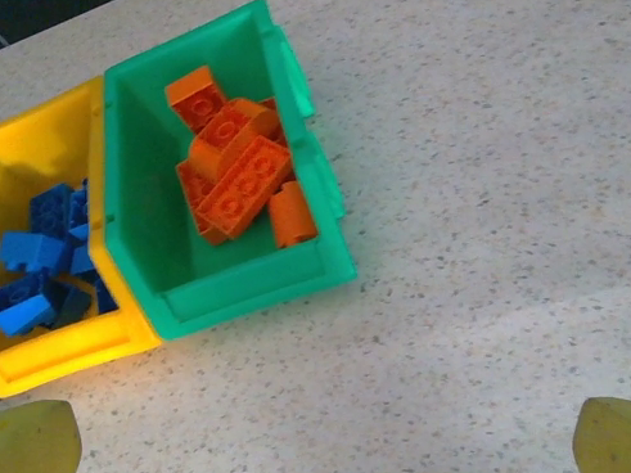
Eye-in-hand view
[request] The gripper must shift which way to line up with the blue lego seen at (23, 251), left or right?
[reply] left
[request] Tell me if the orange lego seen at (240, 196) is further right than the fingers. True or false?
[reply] False
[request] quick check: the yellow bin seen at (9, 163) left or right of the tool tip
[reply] left
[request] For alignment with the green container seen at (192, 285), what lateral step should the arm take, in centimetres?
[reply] left by 7.1
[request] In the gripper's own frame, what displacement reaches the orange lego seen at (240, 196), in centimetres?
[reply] left by 5.0, down by 4.1 and forward by 22.3
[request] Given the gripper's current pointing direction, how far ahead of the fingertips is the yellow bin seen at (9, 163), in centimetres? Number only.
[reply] 28.8
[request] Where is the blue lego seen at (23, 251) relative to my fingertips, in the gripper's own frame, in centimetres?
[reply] left by 19.3, down by 7.7 and forward by 21.8
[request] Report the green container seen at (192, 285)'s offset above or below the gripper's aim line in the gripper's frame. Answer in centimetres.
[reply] down by 7.2
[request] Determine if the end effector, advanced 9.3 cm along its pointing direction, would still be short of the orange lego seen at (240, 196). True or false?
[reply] True
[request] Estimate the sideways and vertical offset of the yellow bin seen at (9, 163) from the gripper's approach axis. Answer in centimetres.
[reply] left by 23.2 and down by 4.1
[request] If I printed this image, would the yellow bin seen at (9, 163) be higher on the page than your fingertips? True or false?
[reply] True
